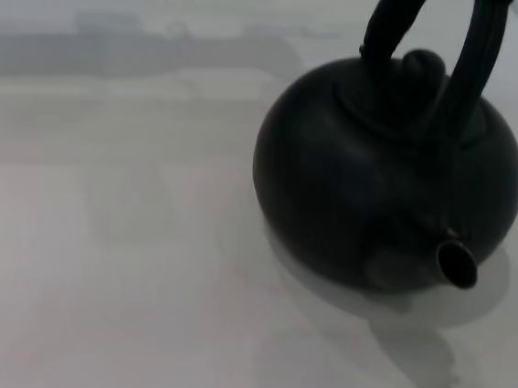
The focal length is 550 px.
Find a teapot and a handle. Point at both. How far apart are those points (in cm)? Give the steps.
Teapot: at (387, 168), depth ≈ 22.4 cm
Handle: at (394, 17), depth ≈ 24.8 cm
Difference in the image plane ≈ 7.0 cm
Depth difference = 24.8 - 22.4 = 2.4 cm
Straight-line distance = √(difference in the image plane² + depth difference²) = √(7.0² + 2.4²) = 7.4 cm
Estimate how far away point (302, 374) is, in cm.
24.2
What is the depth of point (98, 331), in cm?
24.2
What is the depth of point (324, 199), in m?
0.235
